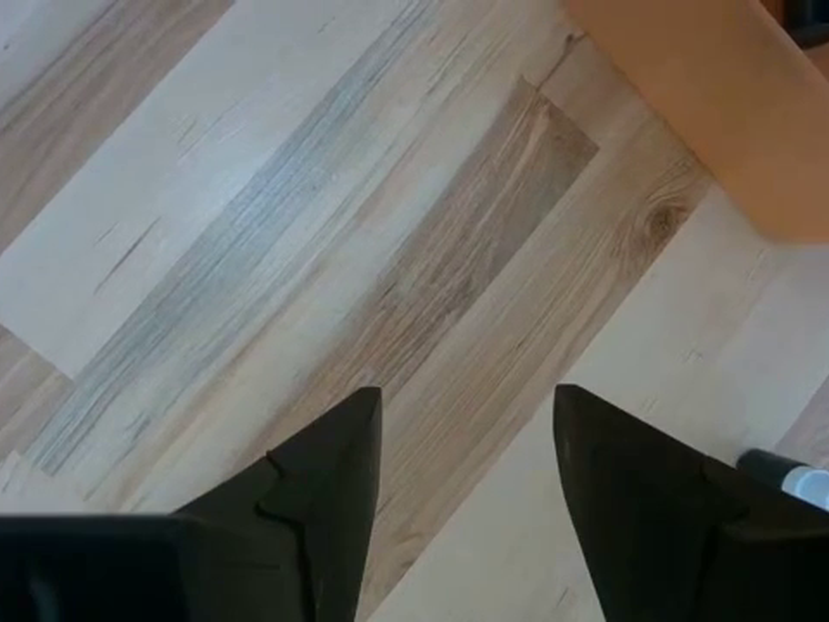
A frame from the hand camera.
Straight-line range from the fingertips to the bottle: 0.149m.
